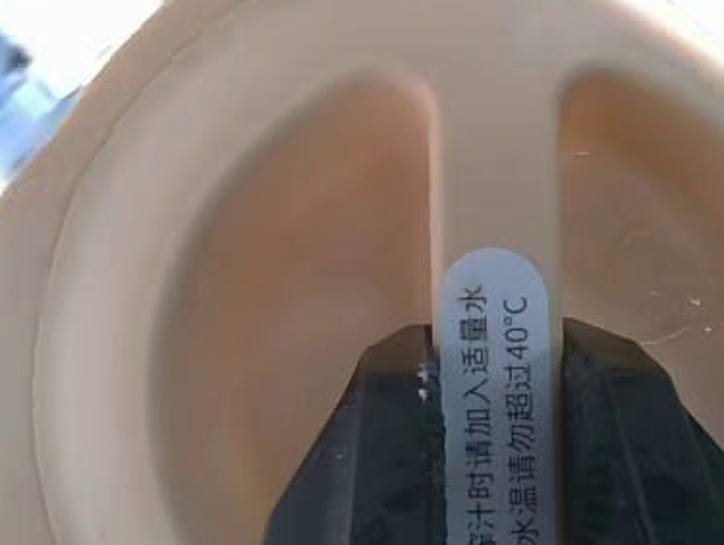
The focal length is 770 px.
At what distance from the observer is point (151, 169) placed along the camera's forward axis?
0.329ft

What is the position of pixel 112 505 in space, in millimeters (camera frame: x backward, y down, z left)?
(-93, 28, 30)

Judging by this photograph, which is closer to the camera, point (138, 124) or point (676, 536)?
point (676, 536)

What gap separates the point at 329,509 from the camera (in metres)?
0.066

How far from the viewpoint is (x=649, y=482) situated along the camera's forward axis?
0.065m

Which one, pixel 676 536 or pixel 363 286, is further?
pixel 363 286

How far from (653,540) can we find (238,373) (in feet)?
0.204

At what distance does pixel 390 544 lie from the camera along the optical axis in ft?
0.204

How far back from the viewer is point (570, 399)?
8.4 cm

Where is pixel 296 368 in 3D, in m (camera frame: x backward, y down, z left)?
(-0.109, 0.014, 0.009)

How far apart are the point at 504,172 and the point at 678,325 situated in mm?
38

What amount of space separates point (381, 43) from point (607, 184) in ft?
0.126

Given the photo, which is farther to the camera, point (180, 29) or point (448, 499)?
point (180, 29)

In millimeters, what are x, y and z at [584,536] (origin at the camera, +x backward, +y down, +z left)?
(-76, 27, -23)

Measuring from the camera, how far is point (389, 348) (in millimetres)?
88

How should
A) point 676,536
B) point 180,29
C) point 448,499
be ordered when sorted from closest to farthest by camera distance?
point 676,536 < point 448,499 < point 180,29

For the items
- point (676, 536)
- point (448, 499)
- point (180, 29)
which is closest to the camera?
point (676, 536)

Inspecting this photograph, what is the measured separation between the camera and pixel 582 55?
0.098 metres

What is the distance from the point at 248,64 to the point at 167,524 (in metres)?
0.059

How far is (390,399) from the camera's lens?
78 mm

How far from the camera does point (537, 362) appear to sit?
0.279 feet
